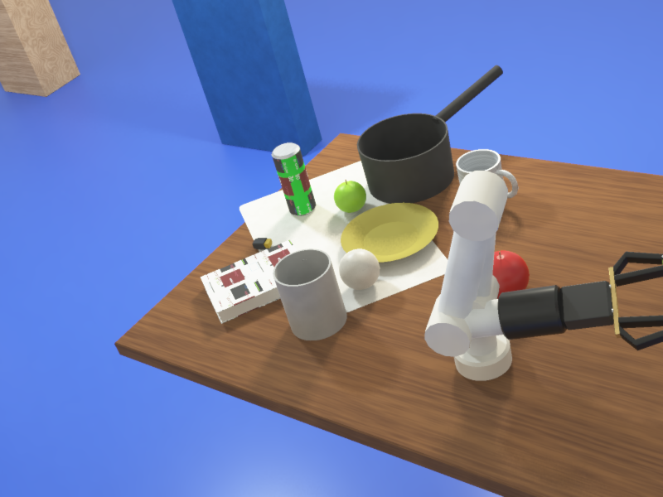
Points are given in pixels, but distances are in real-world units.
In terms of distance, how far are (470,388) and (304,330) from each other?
285mm

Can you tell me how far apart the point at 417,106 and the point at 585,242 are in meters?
1.954

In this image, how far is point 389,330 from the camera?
1.382m

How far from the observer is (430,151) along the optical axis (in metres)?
1.596

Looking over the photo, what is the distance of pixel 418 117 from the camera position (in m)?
1.717

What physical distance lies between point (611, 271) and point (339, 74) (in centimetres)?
269.4

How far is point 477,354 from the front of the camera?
48.84 inches

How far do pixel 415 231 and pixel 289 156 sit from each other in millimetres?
266

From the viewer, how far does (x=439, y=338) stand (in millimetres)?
1186

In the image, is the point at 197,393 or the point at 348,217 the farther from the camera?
the point at 197,393

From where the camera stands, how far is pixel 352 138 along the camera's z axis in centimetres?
189.6

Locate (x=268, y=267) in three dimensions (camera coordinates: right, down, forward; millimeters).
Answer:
(-109, 32, 1547)

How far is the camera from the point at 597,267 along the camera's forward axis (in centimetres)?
138.7

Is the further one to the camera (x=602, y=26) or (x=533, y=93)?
(x=602, y=26)

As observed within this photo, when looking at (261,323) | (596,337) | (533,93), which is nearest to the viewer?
(596,337)

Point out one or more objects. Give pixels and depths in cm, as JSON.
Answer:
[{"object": "ball", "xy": [359, 269], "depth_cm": 143.3}, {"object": "plug", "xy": [262, 243], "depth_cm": 162.9}]

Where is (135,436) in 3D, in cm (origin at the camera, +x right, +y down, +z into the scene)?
(-49.3, 47.2, 226.6)

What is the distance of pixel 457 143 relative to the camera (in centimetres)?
304.5
